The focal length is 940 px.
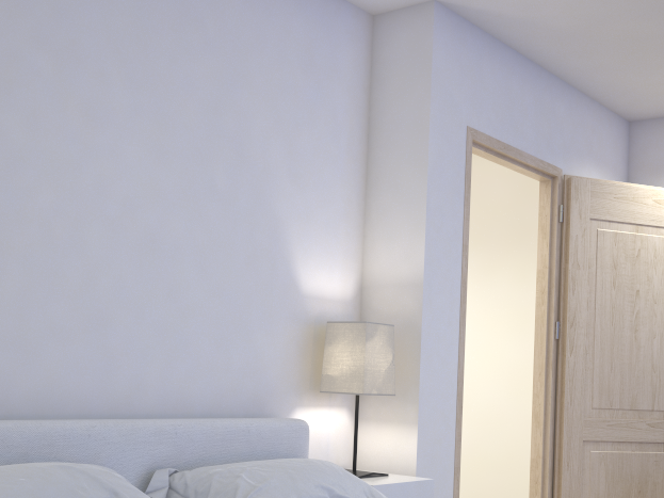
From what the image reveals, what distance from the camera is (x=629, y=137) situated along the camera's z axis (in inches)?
218

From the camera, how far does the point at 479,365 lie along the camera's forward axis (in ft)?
19.4

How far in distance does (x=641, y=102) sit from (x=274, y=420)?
118 inches

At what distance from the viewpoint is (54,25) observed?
2.80m

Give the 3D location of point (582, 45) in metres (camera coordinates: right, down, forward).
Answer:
(1.12, -0.90, 4.36)

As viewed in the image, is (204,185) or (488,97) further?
(488,97)

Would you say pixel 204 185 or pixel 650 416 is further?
pixel 650 416

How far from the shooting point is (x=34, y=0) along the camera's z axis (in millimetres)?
2751

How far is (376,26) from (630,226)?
1757mm

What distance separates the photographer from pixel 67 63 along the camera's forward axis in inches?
111

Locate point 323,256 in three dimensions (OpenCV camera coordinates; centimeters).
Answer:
(-3, 3, 375)

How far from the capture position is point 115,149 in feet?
9.68

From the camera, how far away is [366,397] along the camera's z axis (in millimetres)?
3852

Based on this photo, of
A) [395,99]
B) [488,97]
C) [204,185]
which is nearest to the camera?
[204,185]

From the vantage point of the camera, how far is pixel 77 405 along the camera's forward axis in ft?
9.09

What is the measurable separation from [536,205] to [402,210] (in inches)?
86.0

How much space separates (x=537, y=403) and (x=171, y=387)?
7.29 feet

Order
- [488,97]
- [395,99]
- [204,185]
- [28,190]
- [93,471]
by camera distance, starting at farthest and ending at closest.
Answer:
[488,97] → [395,99] → [204,185] → [28,190] → [93,471]

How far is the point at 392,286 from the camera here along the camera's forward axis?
3846 millimetres

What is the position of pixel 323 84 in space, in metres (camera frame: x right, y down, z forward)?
(-0.04, -0.64, 3.80)

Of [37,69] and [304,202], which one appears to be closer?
[37,69]

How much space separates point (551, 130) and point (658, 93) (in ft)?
2.29

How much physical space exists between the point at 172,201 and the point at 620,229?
2634mm
